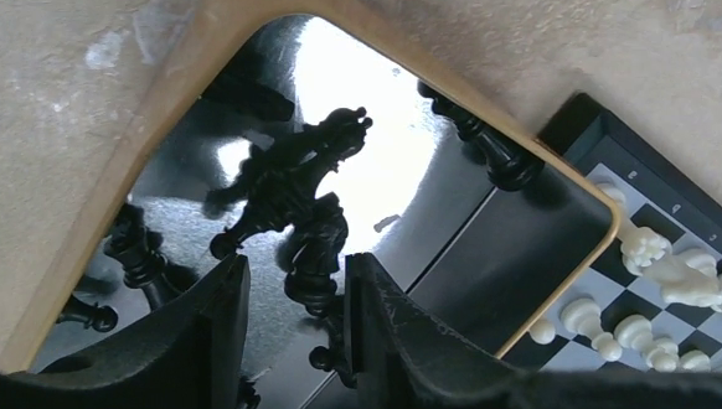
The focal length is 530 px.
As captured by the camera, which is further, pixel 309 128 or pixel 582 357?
pixel 582 357

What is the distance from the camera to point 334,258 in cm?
17.3

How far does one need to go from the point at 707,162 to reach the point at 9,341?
0.266m

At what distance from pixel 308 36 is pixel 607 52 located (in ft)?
0.330

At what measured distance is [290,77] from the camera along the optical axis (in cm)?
14.3

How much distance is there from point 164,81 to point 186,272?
2.76 inches

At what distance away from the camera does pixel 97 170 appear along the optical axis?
14.6cm

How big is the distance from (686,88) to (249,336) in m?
0.181

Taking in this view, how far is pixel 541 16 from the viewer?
160mm

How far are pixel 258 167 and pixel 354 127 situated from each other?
0.030 m

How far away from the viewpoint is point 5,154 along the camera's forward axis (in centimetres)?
13.6

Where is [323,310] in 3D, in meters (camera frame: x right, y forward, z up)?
(-0.014, 0.190, -0.037)

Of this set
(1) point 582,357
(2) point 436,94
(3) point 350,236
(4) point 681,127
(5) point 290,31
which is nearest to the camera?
(5) point 290,31

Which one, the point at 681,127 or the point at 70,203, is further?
the point at 681,127

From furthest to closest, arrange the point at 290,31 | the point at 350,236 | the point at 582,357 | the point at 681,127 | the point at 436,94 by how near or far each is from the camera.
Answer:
1. the point at 582,357
2. the point at 681,127
3. the point at 350,236
4. the point at 436,94
5. the point at 290,31

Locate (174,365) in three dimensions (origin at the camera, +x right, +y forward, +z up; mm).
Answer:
(-26, 74, -22)

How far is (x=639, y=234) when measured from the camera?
0.546ft

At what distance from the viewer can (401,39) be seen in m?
0.149

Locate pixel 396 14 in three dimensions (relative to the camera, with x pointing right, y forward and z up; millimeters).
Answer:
(10, 146, 53)

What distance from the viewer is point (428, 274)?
20.0 cm

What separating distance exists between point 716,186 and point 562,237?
117 mm

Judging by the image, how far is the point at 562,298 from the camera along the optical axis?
8.44 inches

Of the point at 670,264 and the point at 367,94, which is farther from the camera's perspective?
the point at 670,264
